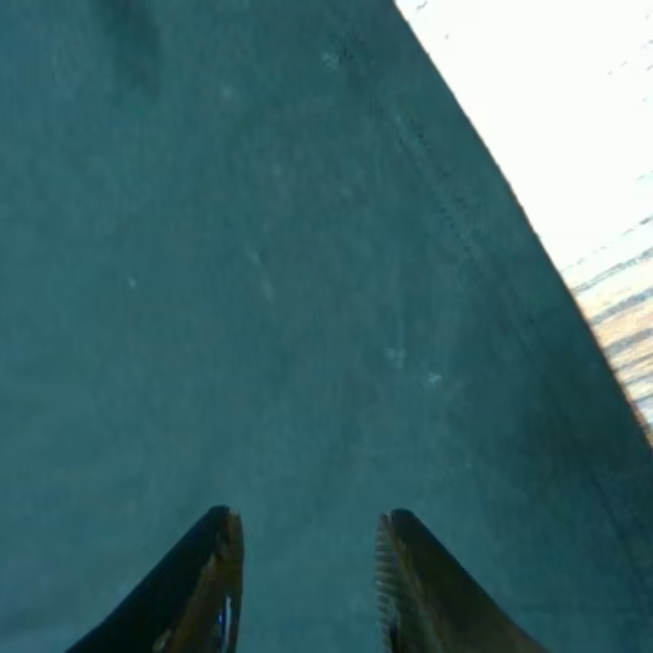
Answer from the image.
Operator: My fingers vs the dark fabric seen at (x=164, y=280): how far apart, left to right?
Robot: 5.6cm to the left
Operator: Suppose you drive the end effector forward by 30cm. Would you still come up short of the dark fabric seen at (x=164, y=280)?
Robot: no
